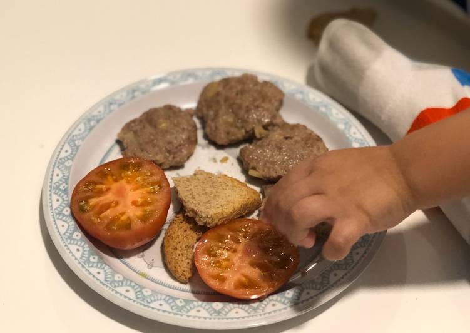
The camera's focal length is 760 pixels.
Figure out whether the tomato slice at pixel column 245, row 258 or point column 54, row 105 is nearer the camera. The closer one is the tomato slice at pixel column 245, row 258.
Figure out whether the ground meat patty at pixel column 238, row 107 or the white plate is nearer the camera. The closer one is the white plate.
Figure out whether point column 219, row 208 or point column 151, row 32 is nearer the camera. The closer one is point column 219, row 208.
